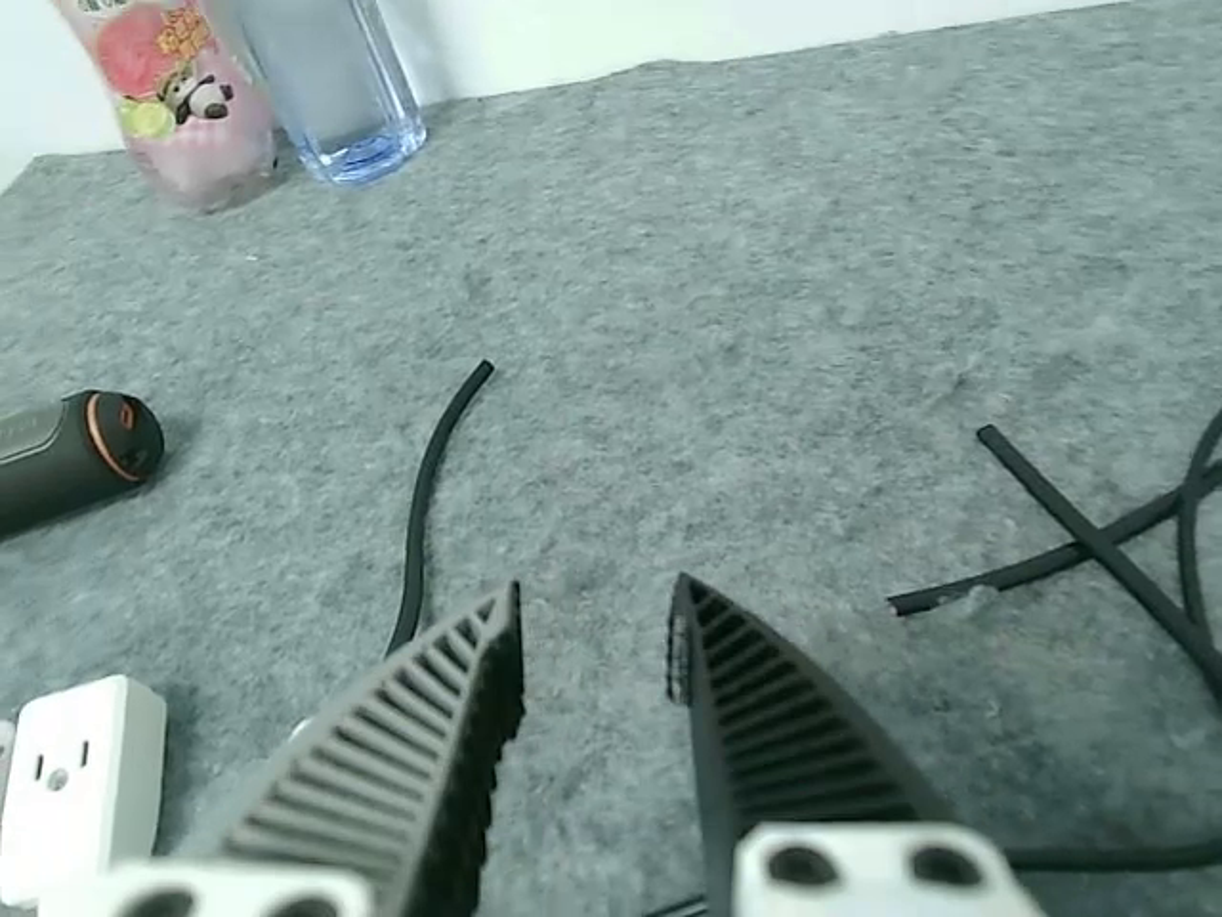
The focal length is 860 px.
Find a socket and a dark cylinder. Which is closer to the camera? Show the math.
Socket: pixel (79, 784), depth ≈ 20.5 cm
Dark cylinder: pixel (67, 461), depth ≈ 28.0 cm
Depths: 20.5 < 28.0
Closer: socket
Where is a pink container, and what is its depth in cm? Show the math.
Position in the image: (182, 86)
Edges: (115, 113), (244, 47)
Apparent size = sqrt((244 - 115)^2 + (113 - 47)^2) = 145 px
Real size ≈ 6.4 cm
Distance = focal length * real size / apparent size = 860 * 6.4 / 145 = 38.0 cm
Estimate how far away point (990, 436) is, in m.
0.234
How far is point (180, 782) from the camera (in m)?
0.224
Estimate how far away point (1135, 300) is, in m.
0.257
